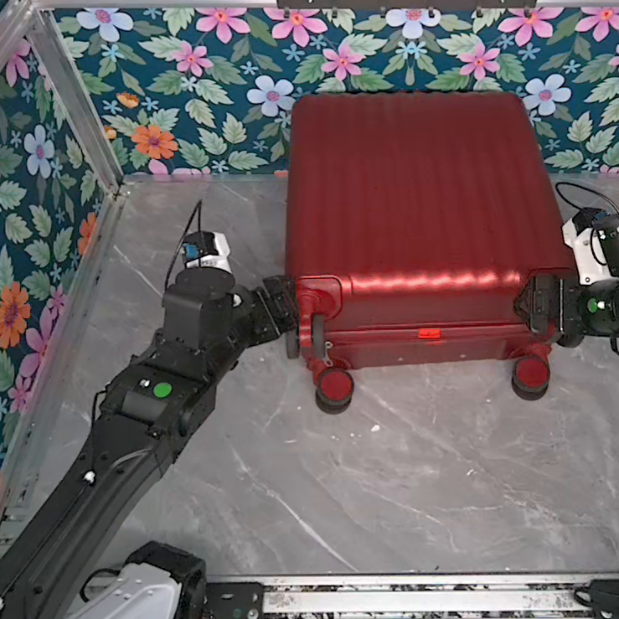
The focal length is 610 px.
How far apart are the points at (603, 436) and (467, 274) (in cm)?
33.9
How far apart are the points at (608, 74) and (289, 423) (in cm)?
79.9
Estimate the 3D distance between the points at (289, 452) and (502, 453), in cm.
30.7
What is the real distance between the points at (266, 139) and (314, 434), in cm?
56.8
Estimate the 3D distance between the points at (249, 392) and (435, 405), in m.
0.28
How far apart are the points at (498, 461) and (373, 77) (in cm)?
65.9
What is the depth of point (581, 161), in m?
1.24
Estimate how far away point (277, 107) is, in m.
1.13
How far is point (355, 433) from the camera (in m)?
0.90
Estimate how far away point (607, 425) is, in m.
0.91
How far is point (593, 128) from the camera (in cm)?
117.4
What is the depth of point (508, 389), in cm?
94.1
